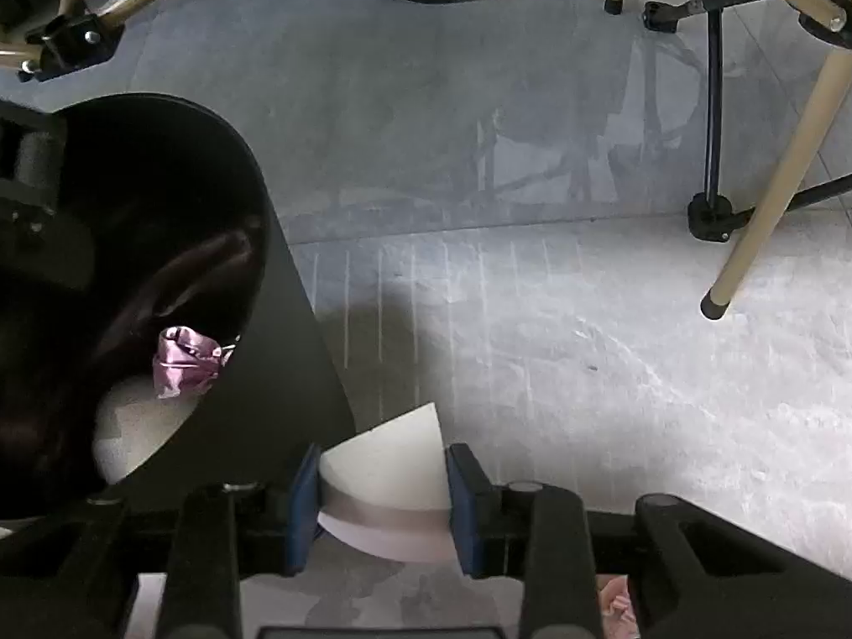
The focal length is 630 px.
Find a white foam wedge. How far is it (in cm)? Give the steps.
Pixel: (390, 462)
Opposite edges: (375, 427), (388, 559)
Size in the image = √((388 − 375)² + (559 − 427)²) = 133 px
Actual size ≈ 2.9 cm
Distance = focal length × actual size ÷ size in the image = 630 × 2.9 ÷ 133 = 13.7 cm
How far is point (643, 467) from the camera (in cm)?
43.8
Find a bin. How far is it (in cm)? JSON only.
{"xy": [289, 377], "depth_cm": 26.8}
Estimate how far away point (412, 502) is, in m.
0.120
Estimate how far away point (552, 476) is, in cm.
44.5
